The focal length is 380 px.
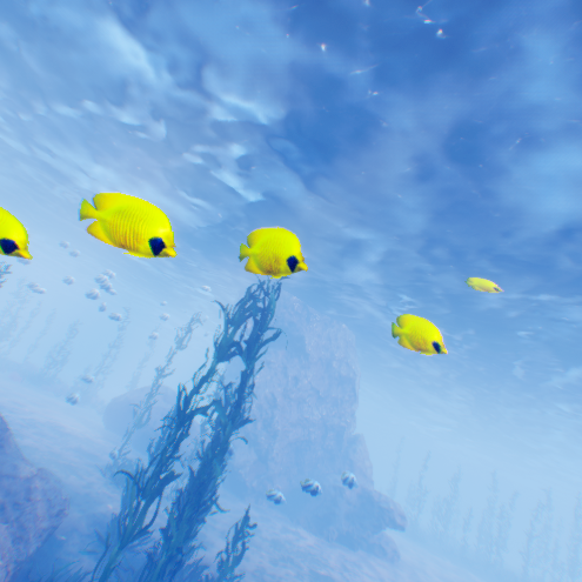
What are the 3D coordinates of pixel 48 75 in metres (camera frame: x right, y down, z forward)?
(-9.46, -8.46, 14.98)

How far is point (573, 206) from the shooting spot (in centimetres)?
1044

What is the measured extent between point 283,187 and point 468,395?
27.5 m

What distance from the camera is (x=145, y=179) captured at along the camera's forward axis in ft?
64.9

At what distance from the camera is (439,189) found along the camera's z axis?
1200 centimetres

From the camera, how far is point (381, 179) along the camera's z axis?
12.6m

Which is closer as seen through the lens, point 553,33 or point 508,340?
point 553,33

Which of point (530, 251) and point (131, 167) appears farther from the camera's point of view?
point (131, 167)

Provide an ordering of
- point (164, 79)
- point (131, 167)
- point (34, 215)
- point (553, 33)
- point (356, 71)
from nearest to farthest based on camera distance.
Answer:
1. point (553, 33)
2. point (356, 71)
3. point (164, 79)
4. point (131, 167)
5. point (34, 215)

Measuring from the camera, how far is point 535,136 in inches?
356

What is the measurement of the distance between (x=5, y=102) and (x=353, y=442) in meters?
27.7

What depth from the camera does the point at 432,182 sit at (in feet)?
38.9

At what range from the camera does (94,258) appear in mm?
41745

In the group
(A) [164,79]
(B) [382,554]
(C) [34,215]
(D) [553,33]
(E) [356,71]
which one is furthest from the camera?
(C) [34,215]

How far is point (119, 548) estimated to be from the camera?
8.15m

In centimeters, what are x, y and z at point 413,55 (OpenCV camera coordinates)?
(286, -549, 850)

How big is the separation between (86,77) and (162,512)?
53.5ft

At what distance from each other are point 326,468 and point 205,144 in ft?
67.9

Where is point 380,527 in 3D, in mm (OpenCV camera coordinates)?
(4869, 12730, 20467)

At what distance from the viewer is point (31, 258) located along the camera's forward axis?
3.05m

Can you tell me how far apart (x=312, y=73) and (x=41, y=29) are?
977 cm

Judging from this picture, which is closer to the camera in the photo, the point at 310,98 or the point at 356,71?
the point at 356,71

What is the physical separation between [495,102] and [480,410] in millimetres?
34898
